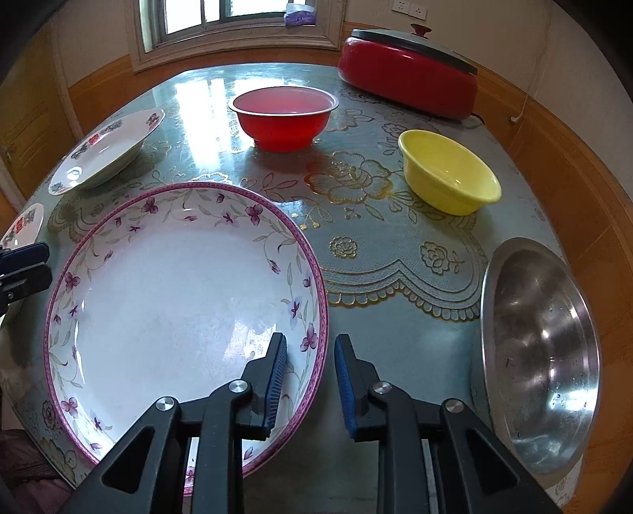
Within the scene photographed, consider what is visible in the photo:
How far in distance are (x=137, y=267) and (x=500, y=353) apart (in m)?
0.290

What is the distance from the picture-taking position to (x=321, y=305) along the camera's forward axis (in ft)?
0.404

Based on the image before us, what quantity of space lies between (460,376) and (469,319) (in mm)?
46

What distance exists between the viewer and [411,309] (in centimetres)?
15.9

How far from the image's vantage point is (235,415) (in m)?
0.066

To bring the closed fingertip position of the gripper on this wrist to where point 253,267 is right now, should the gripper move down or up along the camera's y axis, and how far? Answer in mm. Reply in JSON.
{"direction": "up", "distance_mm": 42}

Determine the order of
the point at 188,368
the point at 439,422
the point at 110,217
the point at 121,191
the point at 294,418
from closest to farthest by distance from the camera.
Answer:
the point at 439,422 < the point at 294,418 < the point at 188,368 < the point at 110,217 < the point at 121,191

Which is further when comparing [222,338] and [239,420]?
[222,338]

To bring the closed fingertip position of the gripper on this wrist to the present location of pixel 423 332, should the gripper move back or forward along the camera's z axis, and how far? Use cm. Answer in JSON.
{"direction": "forward", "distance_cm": 2.1}

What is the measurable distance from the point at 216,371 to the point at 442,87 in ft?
1.756

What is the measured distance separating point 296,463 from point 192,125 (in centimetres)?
41.2

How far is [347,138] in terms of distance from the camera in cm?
26.9

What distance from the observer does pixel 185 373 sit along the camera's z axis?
12.1 centimetres

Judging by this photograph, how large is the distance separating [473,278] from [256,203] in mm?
184

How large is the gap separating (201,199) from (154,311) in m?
0.092

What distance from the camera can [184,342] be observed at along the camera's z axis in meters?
0.131

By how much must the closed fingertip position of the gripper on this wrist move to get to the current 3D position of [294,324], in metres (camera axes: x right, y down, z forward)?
(-0.011, -0.009, 0.004)

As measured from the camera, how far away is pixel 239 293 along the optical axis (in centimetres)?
14.9

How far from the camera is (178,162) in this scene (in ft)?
0.758

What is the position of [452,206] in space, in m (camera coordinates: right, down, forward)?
(0.130, -0.064, 0.190)

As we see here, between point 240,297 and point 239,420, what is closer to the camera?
point 239,420

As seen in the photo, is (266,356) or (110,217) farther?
(110,217)

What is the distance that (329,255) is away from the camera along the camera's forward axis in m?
0.176

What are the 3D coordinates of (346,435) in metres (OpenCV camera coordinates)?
(0.020, 0.091, 0.116)

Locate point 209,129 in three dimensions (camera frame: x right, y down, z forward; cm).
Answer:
(-14.2, -20.5, 27.3)

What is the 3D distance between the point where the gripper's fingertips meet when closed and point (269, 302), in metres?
0.037

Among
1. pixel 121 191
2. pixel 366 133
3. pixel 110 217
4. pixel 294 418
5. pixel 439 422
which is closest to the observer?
pixel 439 422
